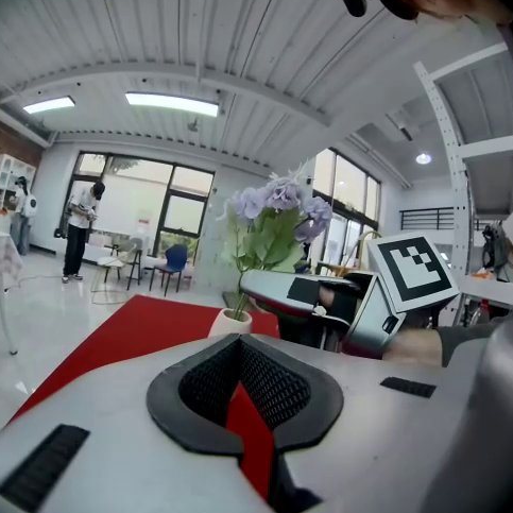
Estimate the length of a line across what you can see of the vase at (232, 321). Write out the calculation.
True span ≈ 4.3 cm
Edges: (214, 323), (252, 319)
Span in pixels = √((252 − 214)² + (323 − 319)²) = 38 px
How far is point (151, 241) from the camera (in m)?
3.215
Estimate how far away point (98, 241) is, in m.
2.866
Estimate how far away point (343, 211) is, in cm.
421.9
